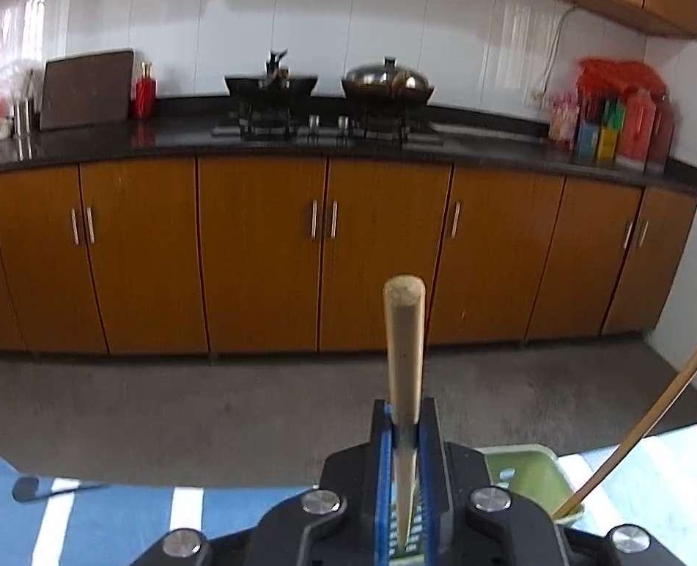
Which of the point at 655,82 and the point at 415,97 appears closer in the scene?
the point at 415,97

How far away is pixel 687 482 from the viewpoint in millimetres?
367

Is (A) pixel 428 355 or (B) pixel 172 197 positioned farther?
(A) pixel 428 355

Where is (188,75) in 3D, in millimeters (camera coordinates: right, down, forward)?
(-636, -800, 1539)

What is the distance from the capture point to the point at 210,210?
49.04 inches

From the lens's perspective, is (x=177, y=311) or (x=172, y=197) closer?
(x=172, y=197)

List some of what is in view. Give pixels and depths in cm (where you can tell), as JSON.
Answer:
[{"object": "pale green utensil basket", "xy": [522, 471], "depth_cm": 25.0}, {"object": "wooden chopstick", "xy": [404, 354]}]

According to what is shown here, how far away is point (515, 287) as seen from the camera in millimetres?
1501

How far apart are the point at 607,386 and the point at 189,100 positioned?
1.95 metres

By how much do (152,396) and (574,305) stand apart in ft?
5.09

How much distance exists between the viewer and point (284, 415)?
131.1 centimetres

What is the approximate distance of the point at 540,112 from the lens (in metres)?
1.77

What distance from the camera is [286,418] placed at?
4.258 feet

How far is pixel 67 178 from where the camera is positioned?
111.9 centimetres

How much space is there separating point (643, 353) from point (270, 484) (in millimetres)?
1665

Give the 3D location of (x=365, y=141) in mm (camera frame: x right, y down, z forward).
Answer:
(43, -418, 1283)

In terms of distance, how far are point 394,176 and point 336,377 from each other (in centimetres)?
67.9

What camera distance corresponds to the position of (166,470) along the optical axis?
1.08m
